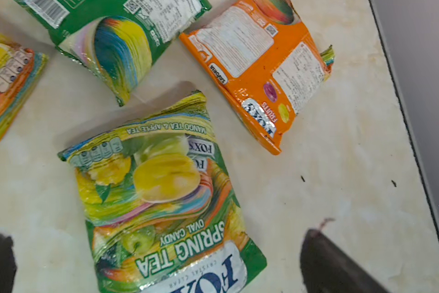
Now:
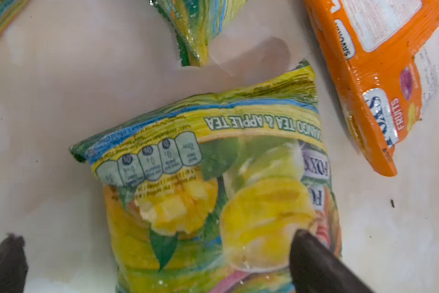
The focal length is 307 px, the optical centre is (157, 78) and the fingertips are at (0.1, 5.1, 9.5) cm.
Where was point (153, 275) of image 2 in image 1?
[99, 206]
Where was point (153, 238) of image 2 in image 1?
[97, 187]
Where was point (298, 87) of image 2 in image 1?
[193, 106]
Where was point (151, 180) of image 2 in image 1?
[96, 161]
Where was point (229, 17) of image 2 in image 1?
[141, 76]
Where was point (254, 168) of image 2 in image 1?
[154, 150]
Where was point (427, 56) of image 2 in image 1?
[284, 72]
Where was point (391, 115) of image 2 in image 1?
[265, 113]
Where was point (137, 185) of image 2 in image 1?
[89, 164]
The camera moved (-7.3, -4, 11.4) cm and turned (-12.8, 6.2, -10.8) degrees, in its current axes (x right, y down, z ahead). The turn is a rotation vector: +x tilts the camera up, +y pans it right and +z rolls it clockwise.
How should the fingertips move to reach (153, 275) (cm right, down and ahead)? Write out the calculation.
Same point in image 1: (99, 206)
Lens distortion: small
Without the rotation = (99, 206) rotated by (12.8, -6.2, 10.8) degrees = (52, 119)
Parallax in y = 119 − 275 = -156 px
Pixels from centre = 119 − 78 = 41 px
Depth = (focal length × move down − pixels from centre × move ahead) ÷ parallax = (307 × (-4) − 41 × 11.4) ÷ (-156) = (-1228 − 467.4) ÷ (-156) = -1695.4 ÷ (-156) = 10.9 cm
Right of the camera ≈ -0.1 cm
Down from the camera ≈ 6.6 cm
Offset = (right, down, depth) − fingertips = (-0.1, 6.6, 10.9) − (0.1, 5.1, 9.5) = (-0.2, 1.5, 1.4) cm
Is that point where the fingertips would close? no
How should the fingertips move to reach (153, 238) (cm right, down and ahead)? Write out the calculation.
Same point in image 1: (97, 187)
Lens distortion: small
Without the rotation = (97, 187) rotated by (12.8, -6.2, 10.8) degrees = (53, 101)
Parallax in y = 101 − 238 = -137 px
Pixels from centre = 101 − 78 = 23 px
Depth = (focal length × move down − pixels from centre × move ahead) ÷ parallax = (307 × (-4) − 23 × 11.4) ÷ (-137) = (-1228 − 262.2) ÷ (-137) = -1490.2 ÷ (-137) = 10.9 cm
Right of the camera ≈ -0.1 cm
Down from the camera ≈ 5.3 cm
Offset = (right, down, depth) − fingertips = (-0.1, 5.3, 10.9) − (0.1, 5.1, 9.5) = (-0.2, 0.2, 1.4) cm
Is that point where the fingertips would close? maybe
